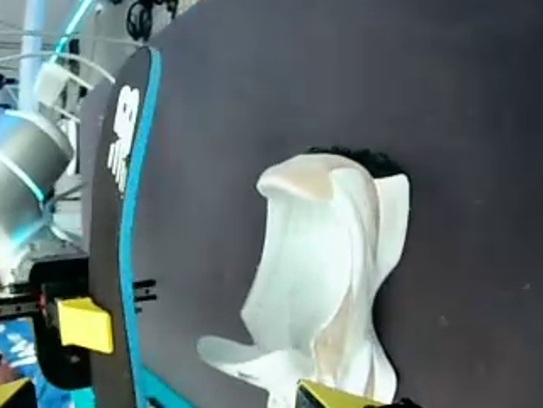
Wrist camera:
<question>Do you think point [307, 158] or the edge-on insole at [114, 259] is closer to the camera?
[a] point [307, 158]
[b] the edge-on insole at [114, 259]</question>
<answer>[b] the edge-on insole at [114, 259]</answer>
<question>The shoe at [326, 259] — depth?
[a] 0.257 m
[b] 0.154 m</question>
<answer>[a] 0.257 m</answer>
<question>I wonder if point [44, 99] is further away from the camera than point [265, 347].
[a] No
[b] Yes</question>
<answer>[b] Yes</answer>
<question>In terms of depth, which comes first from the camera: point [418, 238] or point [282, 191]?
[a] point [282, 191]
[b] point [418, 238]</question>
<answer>[a] point [282, 191]</answer>
